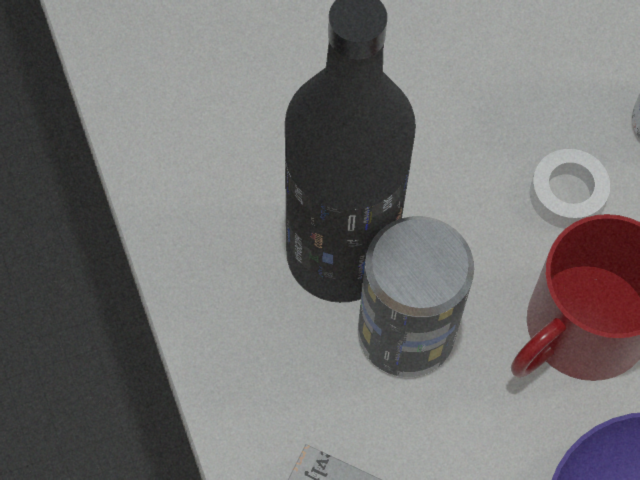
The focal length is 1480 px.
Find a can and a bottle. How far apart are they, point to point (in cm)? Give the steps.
Can: pixel (413, 295), depth ≈ 88.2 cm
Bottle: pixel (345, 155), depth ≈ 82.6 cm
Difference in the image plane ≈ 9.0 cm
Depth difference = 88.2 - 82.6 = 5.6 cm
Distance = √(difference in the image plane² + depth difference²) = √(9.0² + 5.6²) = 10.6 cm
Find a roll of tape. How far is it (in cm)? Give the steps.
Position in the image: (576, 168)
Opposite edges: (531, 201), (606, 171)
Apparent span = √((606 - 531)² + (201 - 171)²) = 81 px
Physical span ≈ 5.6 cm
Depth = focal length · physical span / apparent span = 1480 · 5.6 / 81 = 102.3 cm
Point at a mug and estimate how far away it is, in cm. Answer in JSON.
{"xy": [589, 295], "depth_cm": 101.1}
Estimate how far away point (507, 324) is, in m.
1.006
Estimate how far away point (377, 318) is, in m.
0.914
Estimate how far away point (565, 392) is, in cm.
98.7
